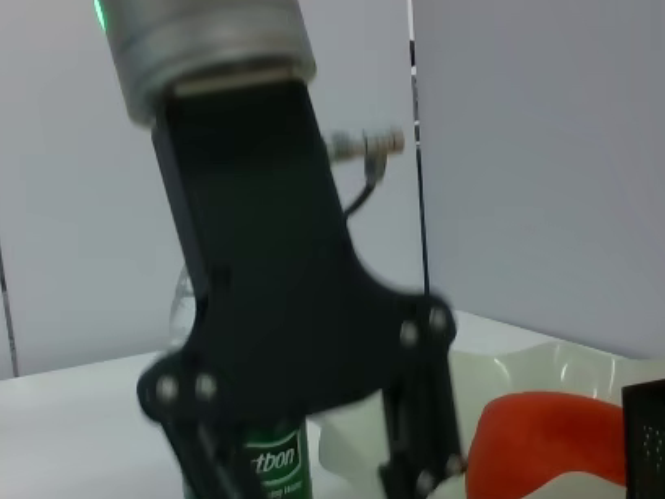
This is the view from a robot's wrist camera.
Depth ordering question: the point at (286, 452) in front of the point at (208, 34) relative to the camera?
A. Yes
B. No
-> B
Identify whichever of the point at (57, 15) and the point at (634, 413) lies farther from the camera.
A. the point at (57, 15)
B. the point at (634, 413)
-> A
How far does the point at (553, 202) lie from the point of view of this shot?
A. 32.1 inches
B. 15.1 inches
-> A
